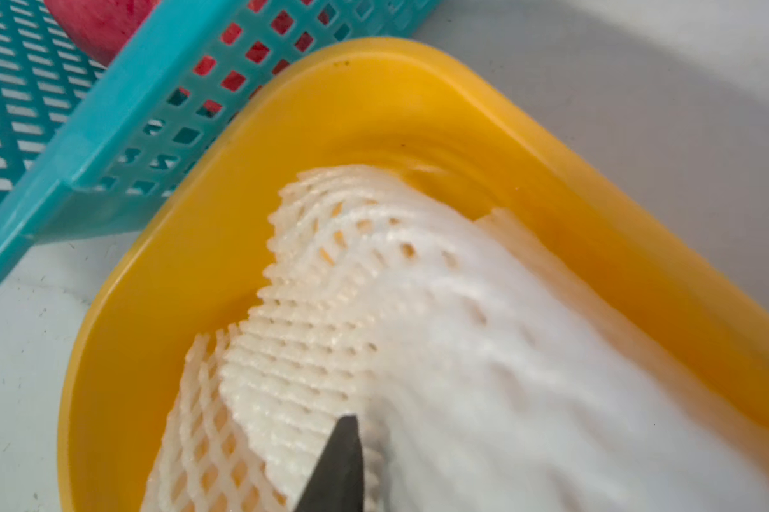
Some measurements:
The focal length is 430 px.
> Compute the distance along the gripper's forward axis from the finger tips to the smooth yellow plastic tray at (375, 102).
6.7 cm
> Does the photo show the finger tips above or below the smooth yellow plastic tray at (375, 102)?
below
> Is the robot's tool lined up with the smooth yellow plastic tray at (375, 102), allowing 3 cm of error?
no
